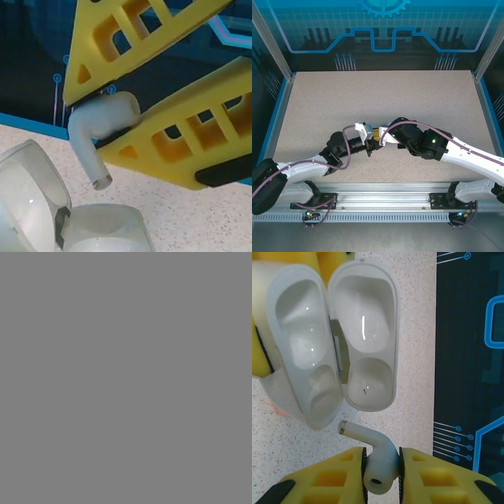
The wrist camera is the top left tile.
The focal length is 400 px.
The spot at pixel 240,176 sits 0.108 m from the camera.
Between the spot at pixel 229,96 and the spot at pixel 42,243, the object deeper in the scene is the spot at pixel 229,96.
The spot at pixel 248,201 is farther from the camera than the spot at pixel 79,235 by 0.500 m.
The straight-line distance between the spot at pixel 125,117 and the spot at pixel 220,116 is 0.029 m.
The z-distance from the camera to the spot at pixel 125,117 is 0.121 m.
